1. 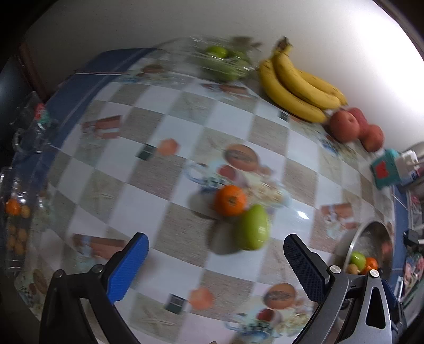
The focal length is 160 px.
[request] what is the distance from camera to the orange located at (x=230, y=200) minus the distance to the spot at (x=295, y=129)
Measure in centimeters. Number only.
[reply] -8.5
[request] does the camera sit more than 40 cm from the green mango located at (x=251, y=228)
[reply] nope
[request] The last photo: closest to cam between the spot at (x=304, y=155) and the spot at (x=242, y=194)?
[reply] spot at (x=242, y=194)
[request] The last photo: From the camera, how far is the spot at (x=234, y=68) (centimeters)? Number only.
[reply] 24.8
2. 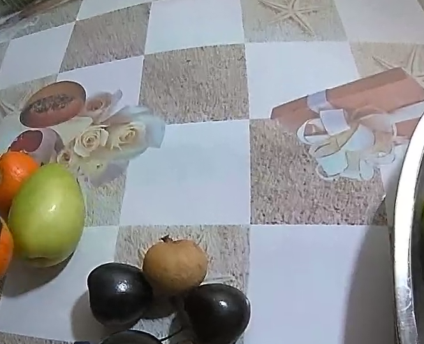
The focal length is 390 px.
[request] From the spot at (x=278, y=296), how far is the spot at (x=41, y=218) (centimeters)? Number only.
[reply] 11.3
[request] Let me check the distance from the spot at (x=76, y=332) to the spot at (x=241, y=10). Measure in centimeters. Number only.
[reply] 23.4
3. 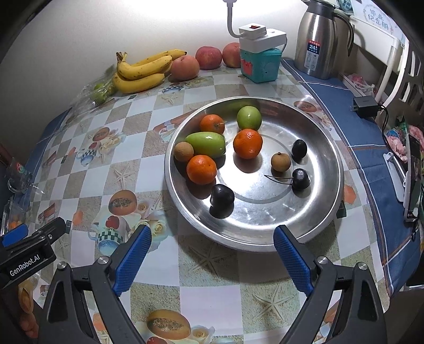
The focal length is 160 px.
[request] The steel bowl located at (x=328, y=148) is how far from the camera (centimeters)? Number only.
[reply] 18.5
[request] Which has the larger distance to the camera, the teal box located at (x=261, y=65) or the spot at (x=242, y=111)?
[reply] teal box located at (x=261, y=65)
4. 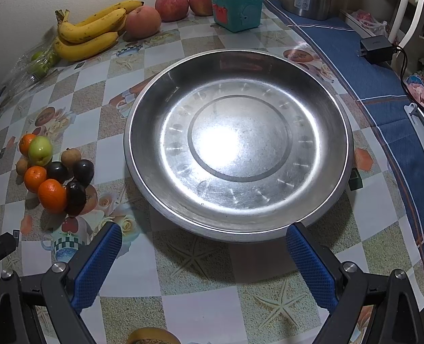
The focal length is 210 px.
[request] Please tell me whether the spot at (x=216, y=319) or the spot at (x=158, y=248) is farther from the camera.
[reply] spot at (x=158, y=248)
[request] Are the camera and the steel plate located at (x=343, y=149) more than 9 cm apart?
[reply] yep
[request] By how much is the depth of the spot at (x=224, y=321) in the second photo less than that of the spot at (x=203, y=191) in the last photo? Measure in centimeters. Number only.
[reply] 5.3
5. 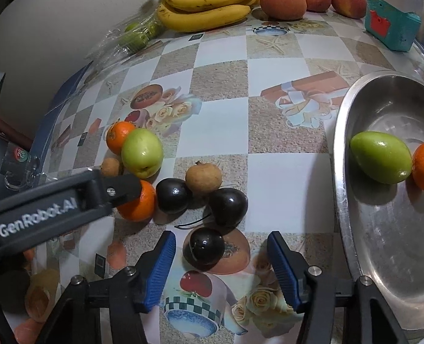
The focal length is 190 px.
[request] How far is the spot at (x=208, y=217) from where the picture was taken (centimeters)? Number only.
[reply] 14.4
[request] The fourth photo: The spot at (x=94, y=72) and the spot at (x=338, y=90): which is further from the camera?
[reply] spot at (x=94, y=72)
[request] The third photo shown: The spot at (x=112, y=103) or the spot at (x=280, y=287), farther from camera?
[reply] spot at (x=112, y=103)
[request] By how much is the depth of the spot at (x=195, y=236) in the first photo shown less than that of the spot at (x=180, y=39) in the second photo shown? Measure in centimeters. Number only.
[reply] 7.1
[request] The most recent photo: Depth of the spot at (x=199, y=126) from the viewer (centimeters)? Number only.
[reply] 17.7
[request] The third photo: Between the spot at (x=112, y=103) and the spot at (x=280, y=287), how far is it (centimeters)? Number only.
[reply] 53.9
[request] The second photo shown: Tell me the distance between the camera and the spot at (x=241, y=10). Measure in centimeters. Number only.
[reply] 26.5
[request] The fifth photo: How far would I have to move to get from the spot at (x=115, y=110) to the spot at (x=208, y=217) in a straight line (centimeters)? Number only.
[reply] 21.5
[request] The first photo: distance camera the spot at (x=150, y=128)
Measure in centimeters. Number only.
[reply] 22.6
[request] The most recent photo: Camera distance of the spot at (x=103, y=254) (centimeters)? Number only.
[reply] 16.5
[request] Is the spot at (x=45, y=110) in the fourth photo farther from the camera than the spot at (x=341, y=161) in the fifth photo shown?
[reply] yep
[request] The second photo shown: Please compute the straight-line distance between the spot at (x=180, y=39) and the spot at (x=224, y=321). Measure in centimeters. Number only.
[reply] 18.8
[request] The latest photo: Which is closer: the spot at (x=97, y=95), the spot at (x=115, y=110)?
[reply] spot at (x=115, y=110)
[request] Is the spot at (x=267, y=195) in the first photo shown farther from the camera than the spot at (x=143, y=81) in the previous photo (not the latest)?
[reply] nope
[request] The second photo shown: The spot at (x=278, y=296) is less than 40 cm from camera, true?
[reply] yep
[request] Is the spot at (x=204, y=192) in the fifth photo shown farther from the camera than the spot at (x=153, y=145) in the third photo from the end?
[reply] nope
